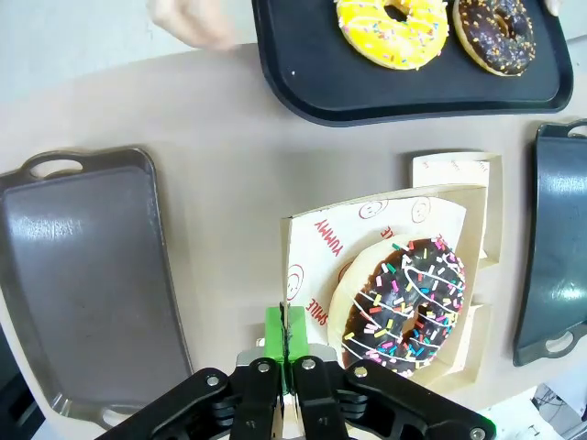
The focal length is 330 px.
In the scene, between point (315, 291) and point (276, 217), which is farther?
point (276, 217)

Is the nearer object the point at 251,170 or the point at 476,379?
the point at 251,170

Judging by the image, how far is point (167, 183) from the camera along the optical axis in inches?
14.08

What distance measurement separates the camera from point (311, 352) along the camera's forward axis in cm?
11.7

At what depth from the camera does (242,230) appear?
374 mm

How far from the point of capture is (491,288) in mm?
416

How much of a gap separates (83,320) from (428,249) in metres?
0.435

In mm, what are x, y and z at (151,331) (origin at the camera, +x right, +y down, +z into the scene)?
(-181, 138, 387)

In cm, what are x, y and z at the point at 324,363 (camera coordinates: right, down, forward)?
(1.1, 4.7, 10.5)

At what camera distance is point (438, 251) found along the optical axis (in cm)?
16.1

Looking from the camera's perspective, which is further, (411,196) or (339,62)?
(339,62)

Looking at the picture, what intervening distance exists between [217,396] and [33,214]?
0.418 meters

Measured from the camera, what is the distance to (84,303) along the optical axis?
0.374 metres

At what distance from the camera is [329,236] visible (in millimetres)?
155

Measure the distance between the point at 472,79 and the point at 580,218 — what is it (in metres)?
0.309

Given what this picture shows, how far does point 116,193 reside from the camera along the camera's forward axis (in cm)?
35.2

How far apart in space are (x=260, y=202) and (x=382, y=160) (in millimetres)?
148
